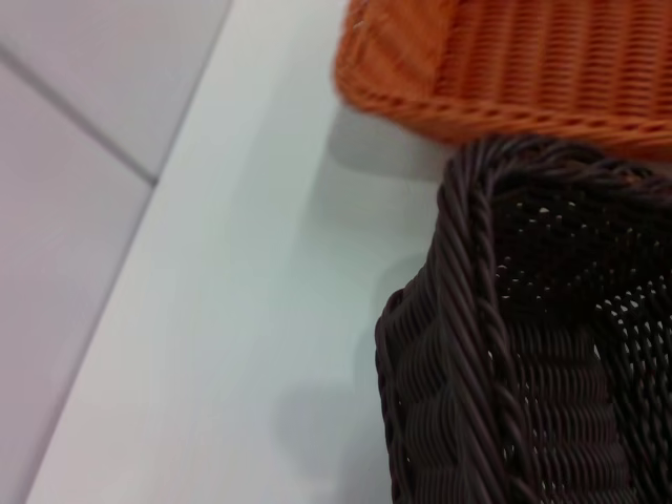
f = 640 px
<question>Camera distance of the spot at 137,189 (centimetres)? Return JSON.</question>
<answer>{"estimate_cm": 53}</answer>
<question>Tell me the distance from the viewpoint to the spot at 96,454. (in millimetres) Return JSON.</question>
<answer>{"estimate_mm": 486}</answer>
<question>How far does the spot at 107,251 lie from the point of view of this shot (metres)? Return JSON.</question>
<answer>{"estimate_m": 0.52}</answer>
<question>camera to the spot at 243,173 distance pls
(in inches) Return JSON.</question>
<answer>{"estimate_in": 21}</answer>
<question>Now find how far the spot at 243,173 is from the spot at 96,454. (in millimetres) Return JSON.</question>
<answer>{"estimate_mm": 244}</answer>
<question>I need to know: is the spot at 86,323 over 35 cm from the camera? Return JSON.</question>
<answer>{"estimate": true}</answer>
